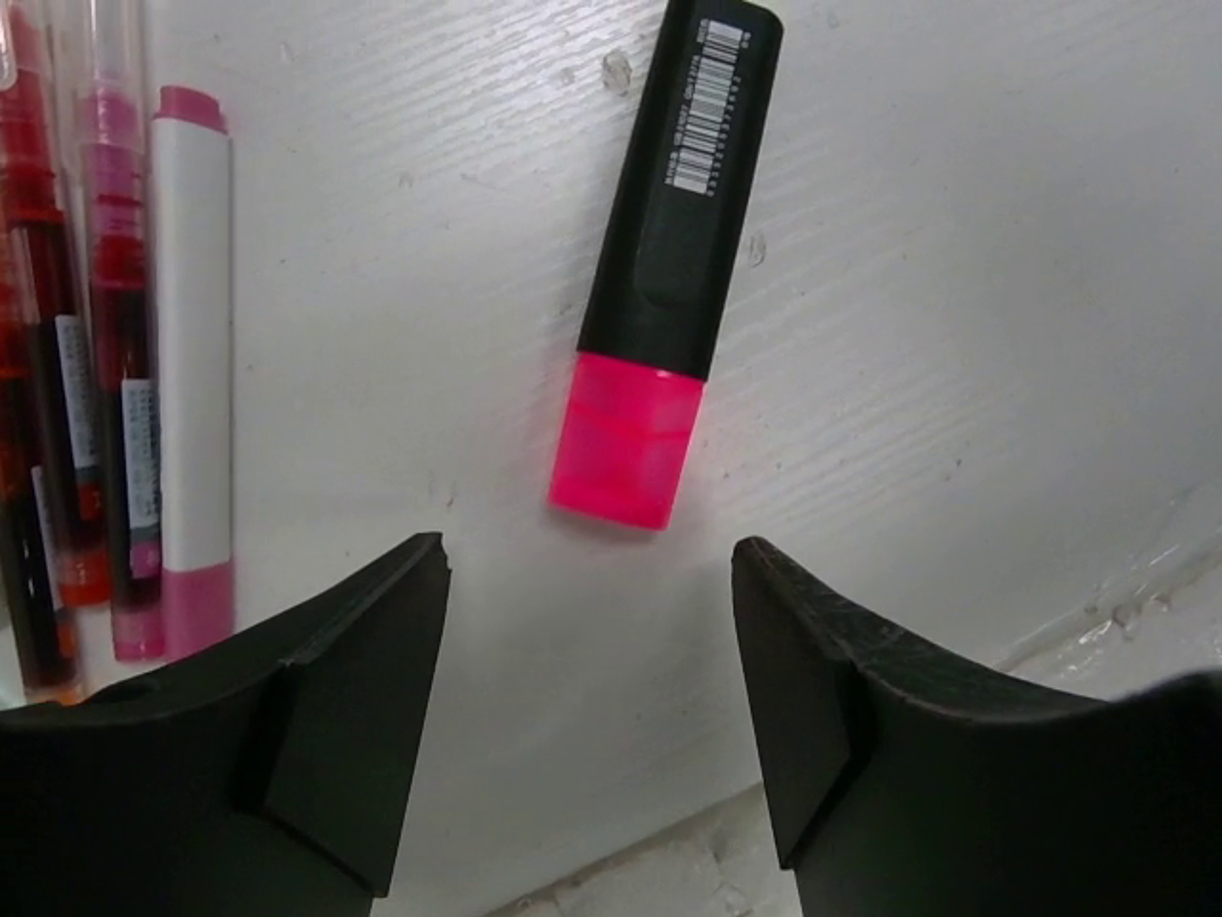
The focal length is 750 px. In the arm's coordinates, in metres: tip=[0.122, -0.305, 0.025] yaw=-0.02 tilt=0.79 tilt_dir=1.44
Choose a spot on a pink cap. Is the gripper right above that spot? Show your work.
Pink cap: pixel (631, 421)
Spot straight below the gripper: (582, 535)
Error right in the image ≈ 0.009 m
Error up in the image ≈ 0.026 m
Image right, in the arm's axes = (cos(yaw), sin(yaw)) = (cos(-0.02), sin(-0.02)) = (1.000, -0.020)
Image up, in the arm's axes = (-sin(yaw), cos(yaw)) = (0.020, 1.000)
Move = error right * image right + error up * image up = 0.009 * (1.000, -0.020) + 0.026 * (0.020, 1.000) = (0.010, 0.026) m
Goal = tip + move = (0.122, -0.305) + (0.010, 0.026) = (0.132, -0.279) m
Length of the move = sqrt(0.010^2 + 0.026^2) = 0.028 m
Lined up (within 0.02 m)? 0.028 >= 0.02, so no
